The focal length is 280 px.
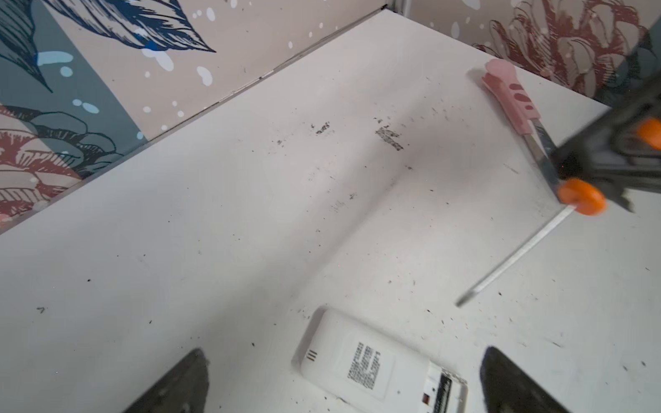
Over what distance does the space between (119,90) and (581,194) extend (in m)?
0.462

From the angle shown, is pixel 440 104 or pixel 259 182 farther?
pixel 440 104

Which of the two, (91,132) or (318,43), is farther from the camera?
(318,43)

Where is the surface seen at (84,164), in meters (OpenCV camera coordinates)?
(-0.311, -0.050, 0.369)

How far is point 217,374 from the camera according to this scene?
0.239 metres

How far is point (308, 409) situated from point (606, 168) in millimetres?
241

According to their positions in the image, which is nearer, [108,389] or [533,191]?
[108,389]

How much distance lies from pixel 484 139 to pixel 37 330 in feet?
1.697

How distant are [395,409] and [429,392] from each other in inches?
1.17

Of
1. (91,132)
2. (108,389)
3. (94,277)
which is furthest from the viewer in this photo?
(91,132)

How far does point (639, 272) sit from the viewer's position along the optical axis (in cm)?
27.5

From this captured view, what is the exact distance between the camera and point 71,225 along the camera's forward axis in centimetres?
31.6

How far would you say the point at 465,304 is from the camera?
263 millimetres

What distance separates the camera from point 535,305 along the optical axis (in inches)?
10.27

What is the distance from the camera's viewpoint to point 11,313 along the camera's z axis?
268mm

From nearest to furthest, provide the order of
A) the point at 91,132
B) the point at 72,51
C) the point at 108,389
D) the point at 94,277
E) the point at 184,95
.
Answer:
the point at 108,389 < the point at 94,277 < the point at 72,51 < the point at 91,132 < the point at 184,95

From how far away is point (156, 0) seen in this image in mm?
336

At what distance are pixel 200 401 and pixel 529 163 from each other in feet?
1.350

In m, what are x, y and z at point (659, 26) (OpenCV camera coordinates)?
(0.469, -0.240, 0.374)

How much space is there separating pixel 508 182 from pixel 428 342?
0.213 m

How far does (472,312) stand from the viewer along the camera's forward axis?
259 mm

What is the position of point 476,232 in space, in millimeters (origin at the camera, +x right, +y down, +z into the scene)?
(161, 27, 302)

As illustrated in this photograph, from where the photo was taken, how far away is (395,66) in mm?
467
